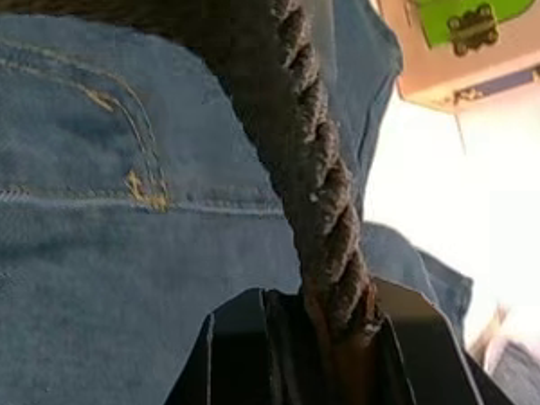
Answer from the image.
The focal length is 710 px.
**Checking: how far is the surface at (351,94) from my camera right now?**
The distance between the lens and the surface at (351,94) is 0.403 m.

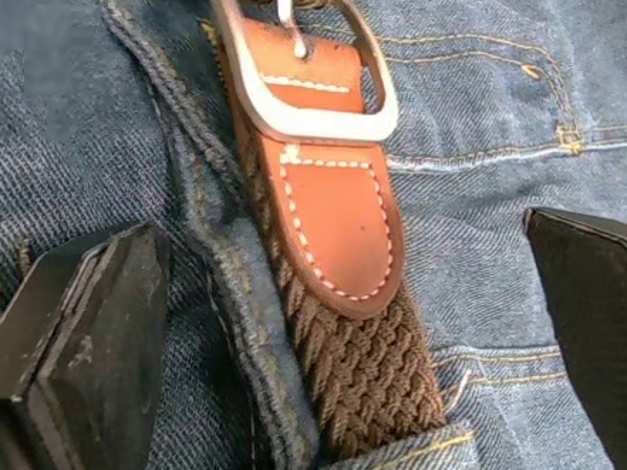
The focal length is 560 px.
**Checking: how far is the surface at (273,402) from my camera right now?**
The distance between the lens and the surface at (273,402) is 0.090 m.

